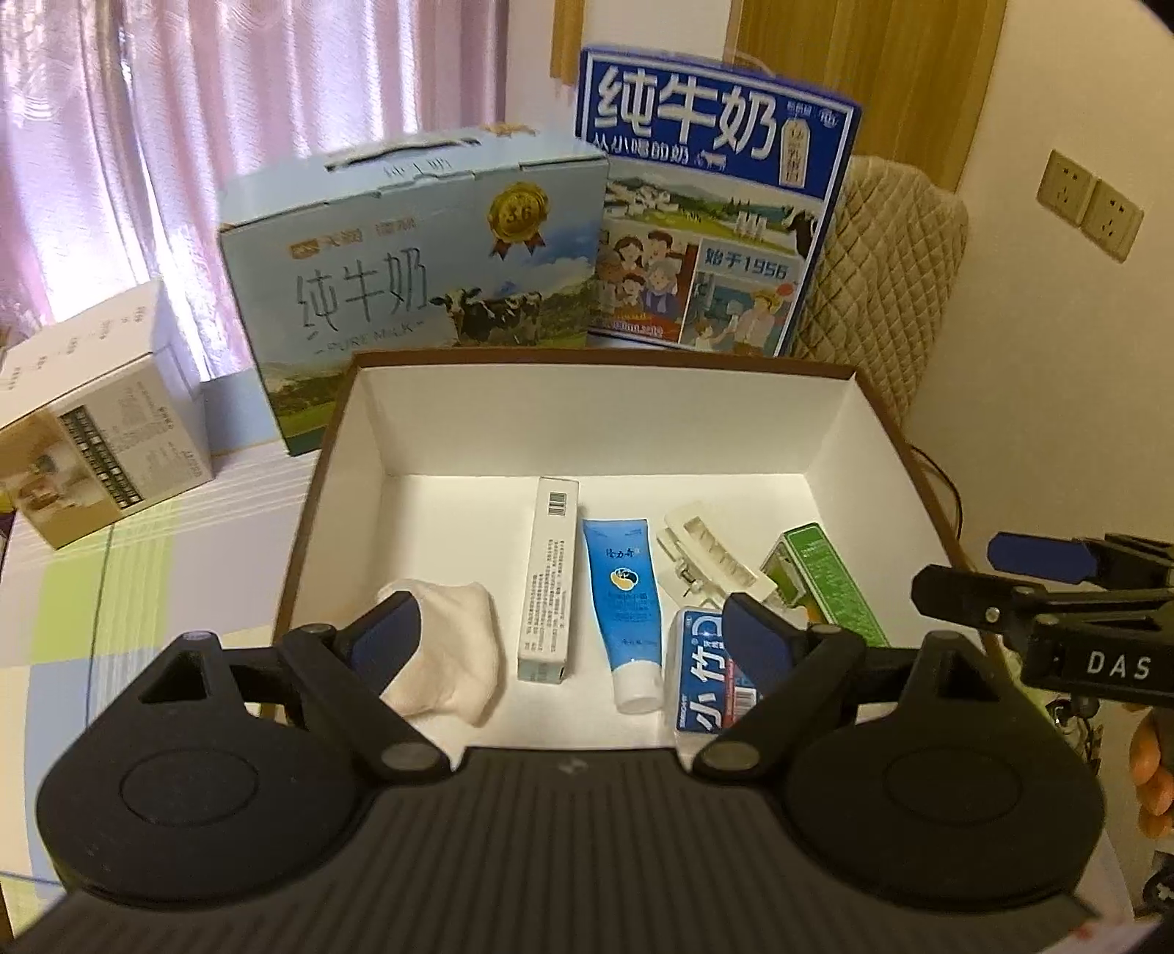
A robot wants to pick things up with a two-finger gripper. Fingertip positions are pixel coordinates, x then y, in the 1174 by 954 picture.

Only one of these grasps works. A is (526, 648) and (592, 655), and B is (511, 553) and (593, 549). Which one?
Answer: B

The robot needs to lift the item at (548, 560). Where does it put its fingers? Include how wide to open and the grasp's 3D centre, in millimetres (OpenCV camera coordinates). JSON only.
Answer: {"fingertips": [[511, 582], [586, 589]], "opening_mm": 47, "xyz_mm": [-15, 74, 337]}

